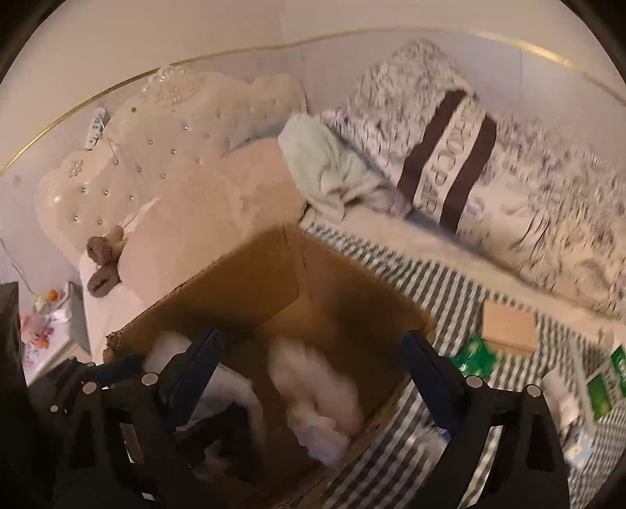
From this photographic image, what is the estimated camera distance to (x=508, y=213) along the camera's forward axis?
0.30 m

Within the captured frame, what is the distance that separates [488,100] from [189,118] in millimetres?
1339

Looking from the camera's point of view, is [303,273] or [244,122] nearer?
[303,273]

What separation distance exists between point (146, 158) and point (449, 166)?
42.75 inches

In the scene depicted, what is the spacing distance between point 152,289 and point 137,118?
859 mm

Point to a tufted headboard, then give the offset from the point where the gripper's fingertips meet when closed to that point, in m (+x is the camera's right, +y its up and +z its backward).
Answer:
(164, 145), offset (-0.656, 0.554, -0.696)

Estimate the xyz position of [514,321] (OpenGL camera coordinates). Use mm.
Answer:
(308, -89, -265)

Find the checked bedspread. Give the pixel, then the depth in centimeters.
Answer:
(442, 290), 37.0 centimeters

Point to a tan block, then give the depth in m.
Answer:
(509, 327), 0.262 m

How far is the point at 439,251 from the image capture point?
0.45m

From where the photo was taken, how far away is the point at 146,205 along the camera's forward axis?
817 mm

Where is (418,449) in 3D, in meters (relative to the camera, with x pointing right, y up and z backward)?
(0.124, -0.221, -0.202)

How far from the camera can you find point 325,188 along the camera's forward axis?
0.51 m

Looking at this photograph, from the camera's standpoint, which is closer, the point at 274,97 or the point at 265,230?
the point at 265,230

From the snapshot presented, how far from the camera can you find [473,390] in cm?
6.0

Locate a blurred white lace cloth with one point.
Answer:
[313,388]

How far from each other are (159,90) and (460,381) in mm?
1279

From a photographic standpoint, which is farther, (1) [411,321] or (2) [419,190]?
(2) [419,190]

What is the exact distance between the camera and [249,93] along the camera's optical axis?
40.54 inches

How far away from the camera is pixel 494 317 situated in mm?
282

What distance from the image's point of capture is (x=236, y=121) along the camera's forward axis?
1.04 meters
